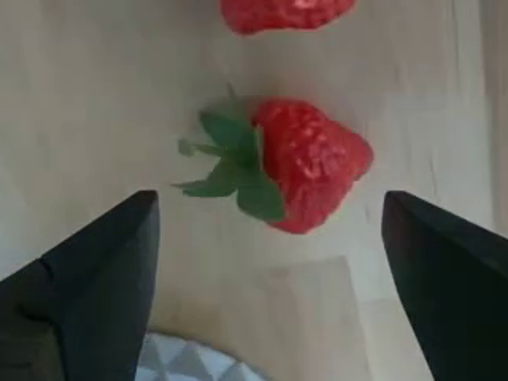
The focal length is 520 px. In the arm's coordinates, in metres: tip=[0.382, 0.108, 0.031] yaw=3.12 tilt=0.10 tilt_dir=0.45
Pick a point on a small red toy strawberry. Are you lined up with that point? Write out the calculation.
Small red toy strawberry: pixel (292, 161)
Where the gripper would land: (287, 183)
Gap right in the image ≈ 0.001 m
Gap up in the image ≈ 0.005 m
Image right, in the arm's axes = (cos(yaw), sin(yaw)) = (cos(3.12), sin(3.12)) = (-1.000, 0.022)
Image up, in the arm's axes = (-sin(yaw), cos(yaw)) = (-0.022, -1.000)
Move = gap right × image right + gap up × image up = 0.001 × (-1.000, 0.022) + 0.005 × (-0.022, -1.000) = (-0.001, -0.005) m
New position = tip + move = (0.382, 0.108) + (-0.001, -0.005) = (0.381, 0.103) m
Length of the move = √((-0.001)² + (-0.005)²) = 0.005 m
Lined up (within 0.02 m)? 0.005 < 0.02, so yes
